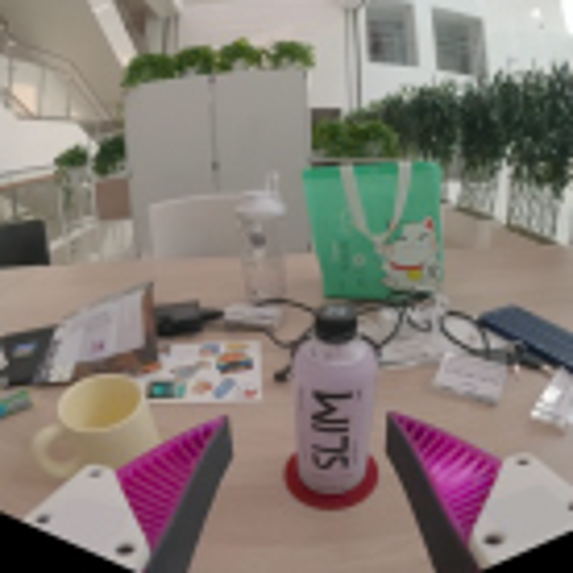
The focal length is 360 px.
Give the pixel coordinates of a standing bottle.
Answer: (334, 408)
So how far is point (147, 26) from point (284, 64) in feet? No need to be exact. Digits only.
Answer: 19
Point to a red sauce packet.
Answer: No red sauce packet in this image.
